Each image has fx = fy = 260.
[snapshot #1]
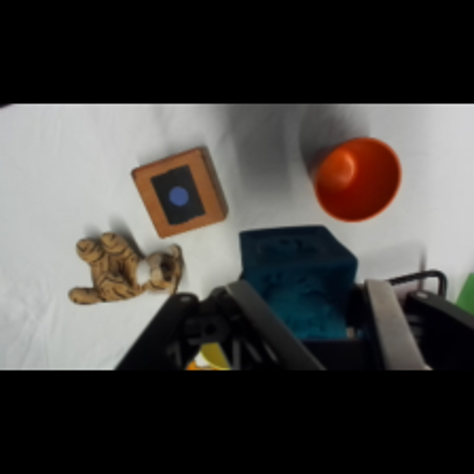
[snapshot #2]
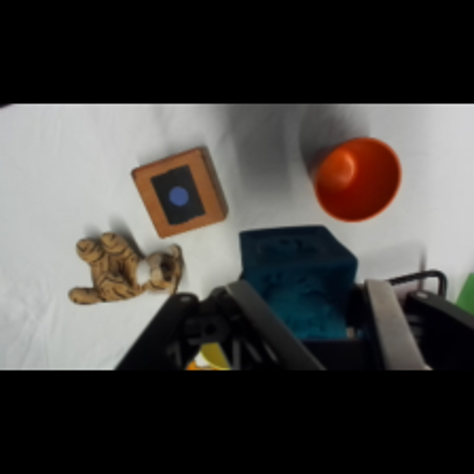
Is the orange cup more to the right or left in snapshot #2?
right

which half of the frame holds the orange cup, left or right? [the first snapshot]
right

